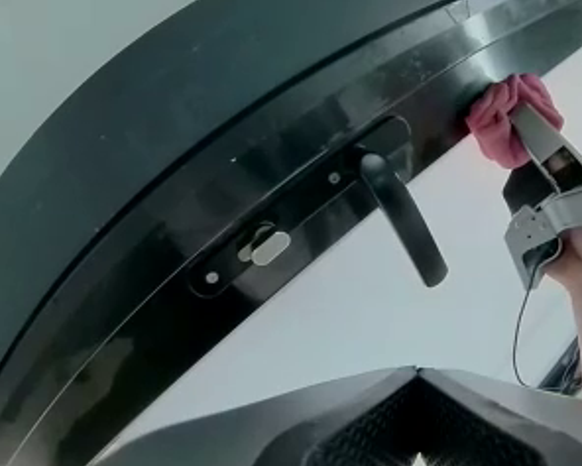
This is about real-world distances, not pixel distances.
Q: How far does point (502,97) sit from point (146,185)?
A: 31.4 cm
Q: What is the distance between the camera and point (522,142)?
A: 21.9 cm
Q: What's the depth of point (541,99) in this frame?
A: 20.8 cm
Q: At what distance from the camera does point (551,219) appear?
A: 18.8 cm
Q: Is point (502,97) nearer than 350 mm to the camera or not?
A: Yes
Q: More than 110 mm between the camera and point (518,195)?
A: Yes
